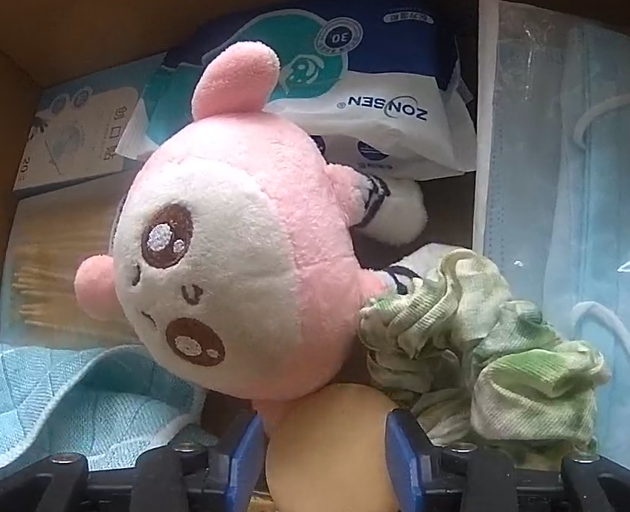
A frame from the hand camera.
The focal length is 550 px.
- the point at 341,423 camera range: 171 mm
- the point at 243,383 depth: 169 mm
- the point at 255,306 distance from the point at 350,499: 66 mm
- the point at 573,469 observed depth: 86 mm
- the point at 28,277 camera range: 265 mm
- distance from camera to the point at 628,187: 173 mm
